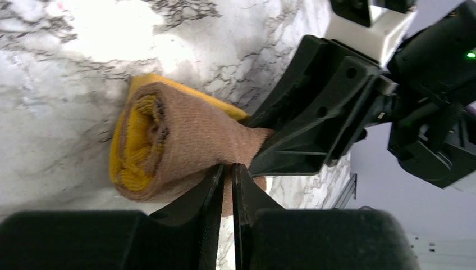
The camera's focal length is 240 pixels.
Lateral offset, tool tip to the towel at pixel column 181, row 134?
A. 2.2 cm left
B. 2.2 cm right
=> A
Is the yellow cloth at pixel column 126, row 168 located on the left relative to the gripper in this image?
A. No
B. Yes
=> B
